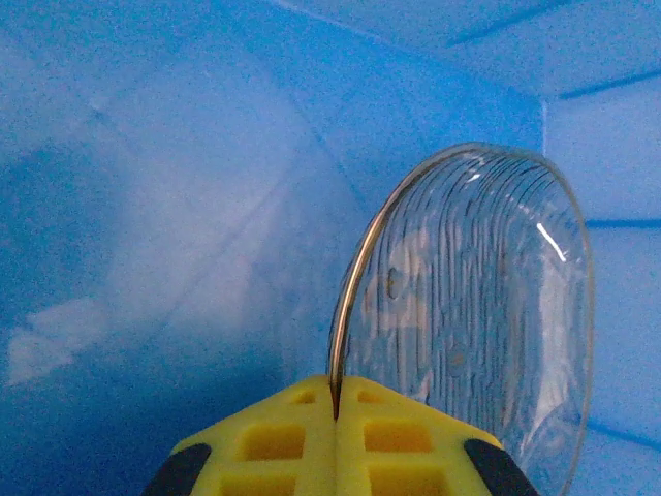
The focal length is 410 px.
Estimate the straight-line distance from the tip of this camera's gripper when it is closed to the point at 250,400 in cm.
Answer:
2.0

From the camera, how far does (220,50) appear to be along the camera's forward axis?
8.5 cm

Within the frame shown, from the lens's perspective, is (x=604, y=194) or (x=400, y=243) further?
(x=604, y=194)

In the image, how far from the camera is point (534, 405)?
169 millimetres

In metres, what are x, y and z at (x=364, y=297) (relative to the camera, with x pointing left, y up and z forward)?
(-0.009, -0.014, 0.113)

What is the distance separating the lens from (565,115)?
7.04 inches

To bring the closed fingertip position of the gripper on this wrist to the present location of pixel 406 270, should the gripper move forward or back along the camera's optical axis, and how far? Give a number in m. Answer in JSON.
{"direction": "forward", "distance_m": 0.030}

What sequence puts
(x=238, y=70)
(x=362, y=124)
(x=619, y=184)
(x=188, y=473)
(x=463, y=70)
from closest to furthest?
(x=188, y=473)
(x=238, y=70)
(x=362, y=124)
(x=463, y=70)
(x=619, y=184)

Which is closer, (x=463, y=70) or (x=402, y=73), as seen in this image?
(x=402, y=73)

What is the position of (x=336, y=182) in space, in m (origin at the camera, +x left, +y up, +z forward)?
(-0.001, 0.017, 0.108)

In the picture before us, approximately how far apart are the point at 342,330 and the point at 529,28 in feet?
0.33

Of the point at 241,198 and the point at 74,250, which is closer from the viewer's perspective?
the point at 74,250

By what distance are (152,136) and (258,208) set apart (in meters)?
0.03

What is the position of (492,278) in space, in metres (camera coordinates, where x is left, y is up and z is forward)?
(-0.061, -0.012, 0.152)

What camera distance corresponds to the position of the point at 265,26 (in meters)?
0.09

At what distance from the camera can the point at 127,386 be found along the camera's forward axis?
76mm

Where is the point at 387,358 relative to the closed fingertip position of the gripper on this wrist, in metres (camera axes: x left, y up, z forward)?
(-0.015, 0.002, 0.026)

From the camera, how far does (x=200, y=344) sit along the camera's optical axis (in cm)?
8.5

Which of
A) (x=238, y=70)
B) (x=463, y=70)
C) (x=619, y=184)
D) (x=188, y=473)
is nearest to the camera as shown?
(x=188, y=473)

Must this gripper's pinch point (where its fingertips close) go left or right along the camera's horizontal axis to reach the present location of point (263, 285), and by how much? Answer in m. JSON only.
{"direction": "left", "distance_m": 0.017}

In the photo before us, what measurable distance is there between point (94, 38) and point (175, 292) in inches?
1.89

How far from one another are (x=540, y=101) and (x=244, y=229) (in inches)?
6.24

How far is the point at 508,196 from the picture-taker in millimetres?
159

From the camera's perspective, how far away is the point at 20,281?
0.07 meters

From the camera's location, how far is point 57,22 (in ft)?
0.22

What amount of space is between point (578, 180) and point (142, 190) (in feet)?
0.59

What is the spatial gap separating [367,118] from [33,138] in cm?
7.9
